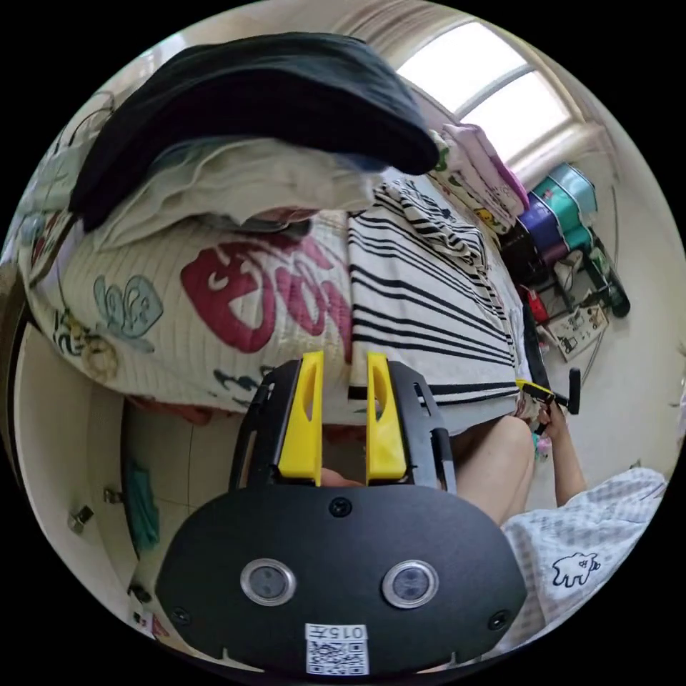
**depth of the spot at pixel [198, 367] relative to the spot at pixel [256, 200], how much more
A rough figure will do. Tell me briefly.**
Depth-wise, the spot at pixel [198, 367] exceeds the spot at pixel [256, 200] by 62 millimetres.

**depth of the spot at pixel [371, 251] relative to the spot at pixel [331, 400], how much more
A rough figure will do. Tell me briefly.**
Depth-wise, the spot at pixel [371, 251] exceeds the spot at pixel [331, 400] by 54 millimetres.

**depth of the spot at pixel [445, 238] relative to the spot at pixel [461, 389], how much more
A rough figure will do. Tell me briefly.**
Depth-wise, the spot at pixel [445, 238] exceeds the spot at pixel [461, 389] by 85 millimetres.

